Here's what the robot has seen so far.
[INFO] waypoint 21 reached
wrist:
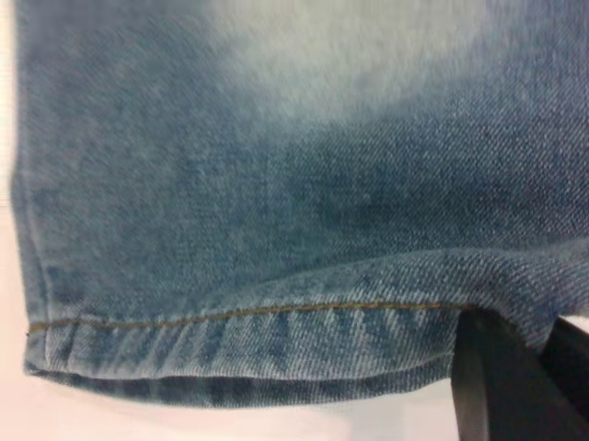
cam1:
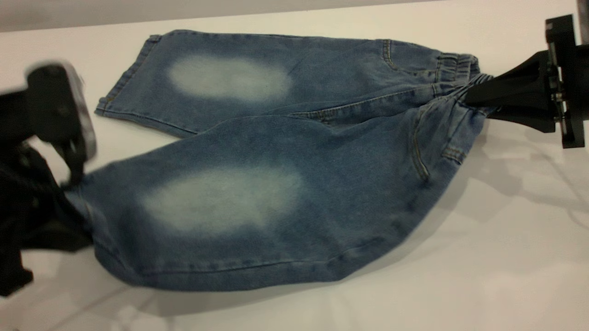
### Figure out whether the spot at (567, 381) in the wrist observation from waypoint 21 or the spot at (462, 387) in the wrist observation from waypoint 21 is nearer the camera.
spot at (567, 381) in the wrist observation from waypoint 21

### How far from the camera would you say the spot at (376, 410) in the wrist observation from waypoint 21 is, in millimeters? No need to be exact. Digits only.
203

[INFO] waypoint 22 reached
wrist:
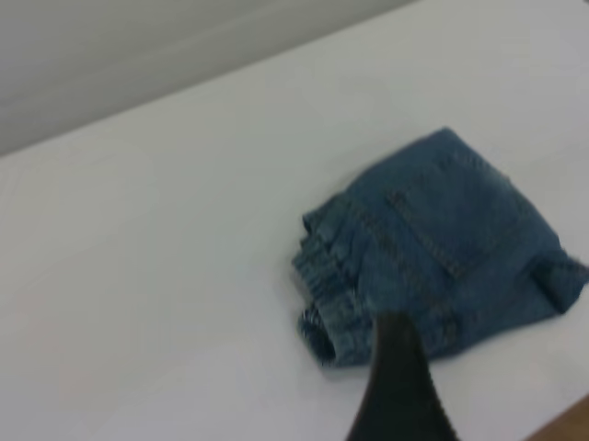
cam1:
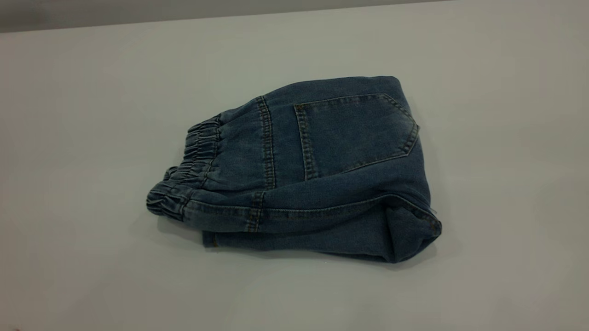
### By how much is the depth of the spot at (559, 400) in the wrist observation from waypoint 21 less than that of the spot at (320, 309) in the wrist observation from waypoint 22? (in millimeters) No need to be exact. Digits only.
475

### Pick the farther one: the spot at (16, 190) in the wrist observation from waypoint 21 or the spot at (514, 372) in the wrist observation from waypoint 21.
spot at (16, 190) in the wrist observation from waypoint 21

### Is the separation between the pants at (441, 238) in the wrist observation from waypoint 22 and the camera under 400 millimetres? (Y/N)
N

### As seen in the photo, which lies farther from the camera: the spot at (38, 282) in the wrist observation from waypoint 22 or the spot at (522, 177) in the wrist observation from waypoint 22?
spot at (522, 177) in the wrist observation from waypoint 22

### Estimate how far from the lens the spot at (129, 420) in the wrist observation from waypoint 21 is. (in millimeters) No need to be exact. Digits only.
209

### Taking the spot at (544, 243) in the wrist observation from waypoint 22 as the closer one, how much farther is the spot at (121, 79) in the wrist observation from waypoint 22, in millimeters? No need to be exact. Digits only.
142

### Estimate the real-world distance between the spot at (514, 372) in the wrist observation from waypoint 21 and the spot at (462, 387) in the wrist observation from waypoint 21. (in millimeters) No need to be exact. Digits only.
23

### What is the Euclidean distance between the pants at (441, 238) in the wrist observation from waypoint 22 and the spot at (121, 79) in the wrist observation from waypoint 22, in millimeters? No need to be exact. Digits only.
449

